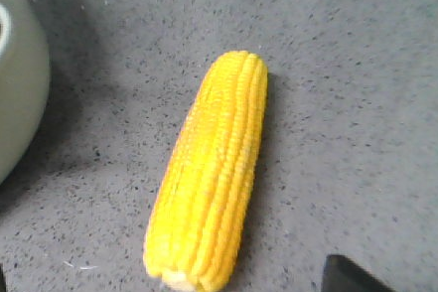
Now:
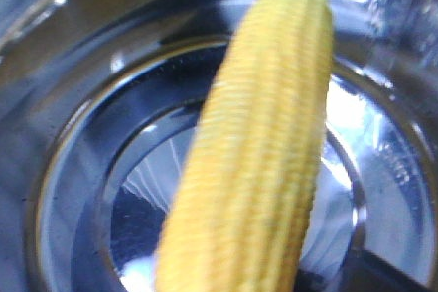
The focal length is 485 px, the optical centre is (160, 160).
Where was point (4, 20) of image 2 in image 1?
out of view
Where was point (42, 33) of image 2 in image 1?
out of view
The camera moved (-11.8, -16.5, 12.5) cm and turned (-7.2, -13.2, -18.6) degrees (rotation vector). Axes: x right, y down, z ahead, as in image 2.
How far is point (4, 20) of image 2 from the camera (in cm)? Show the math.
Same point in image 1: out of view, so can't triangulate
Estimated depth ≈ 21.1 cm
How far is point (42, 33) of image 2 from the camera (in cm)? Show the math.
Same point in image 1: out of view, so can't triangulate
Estimated depth ≈ 22.4 cm
